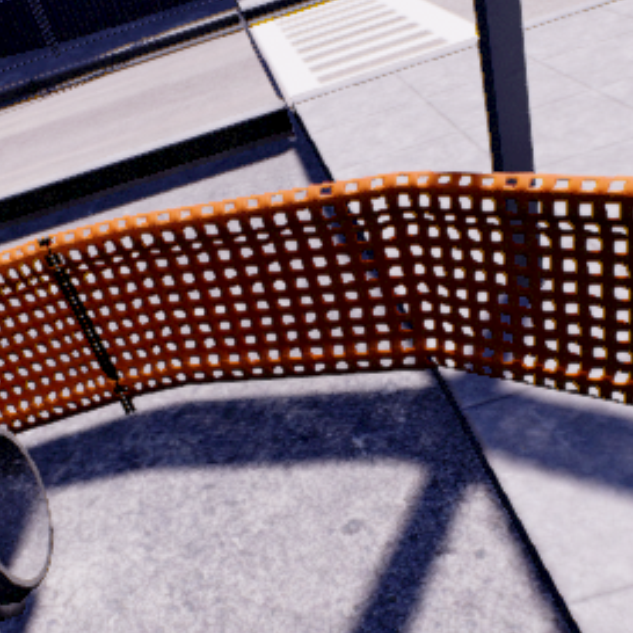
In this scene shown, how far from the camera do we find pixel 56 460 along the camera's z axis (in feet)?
15.0

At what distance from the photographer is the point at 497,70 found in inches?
155

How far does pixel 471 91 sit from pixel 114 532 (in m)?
5.96

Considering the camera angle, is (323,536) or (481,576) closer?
(481,576)

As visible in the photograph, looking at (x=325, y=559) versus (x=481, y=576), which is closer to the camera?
(x=481, y=576)

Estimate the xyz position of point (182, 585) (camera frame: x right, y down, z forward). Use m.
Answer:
(-0.66, 1.31, 3.46)

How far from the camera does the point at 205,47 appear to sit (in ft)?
49.8

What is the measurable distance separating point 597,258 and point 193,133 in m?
6.84

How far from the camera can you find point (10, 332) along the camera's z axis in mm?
4436

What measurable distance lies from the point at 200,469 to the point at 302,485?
26.2 inches

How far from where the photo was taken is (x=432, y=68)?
899cm

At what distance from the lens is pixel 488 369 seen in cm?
406

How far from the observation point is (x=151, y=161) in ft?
30.3

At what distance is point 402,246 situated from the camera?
392 centimetres

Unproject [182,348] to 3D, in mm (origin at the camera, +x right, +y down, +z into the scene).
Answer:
(-850, 220, 4602)

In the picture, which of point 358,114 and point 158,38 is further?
point 158,38

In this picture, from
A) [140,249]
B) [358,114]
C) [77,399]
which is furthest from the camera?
[358,114]

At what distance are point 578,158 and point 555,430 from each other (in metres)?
3.11

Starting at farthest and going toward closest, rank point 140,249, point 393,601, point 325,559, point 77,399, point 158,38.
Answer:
point 158,38 > point 77,399 > point 140,249 > point 325,559 > point 393,601

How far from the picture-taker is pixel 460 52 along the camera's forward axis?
9.24 meters

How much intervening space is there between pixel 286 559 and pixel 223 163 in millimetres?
6937

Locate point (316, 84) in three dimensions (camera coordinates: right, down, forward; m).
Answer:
(-0.03, -3.20, 10.74)

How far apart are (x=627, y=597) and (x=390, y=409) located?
67.8 inches
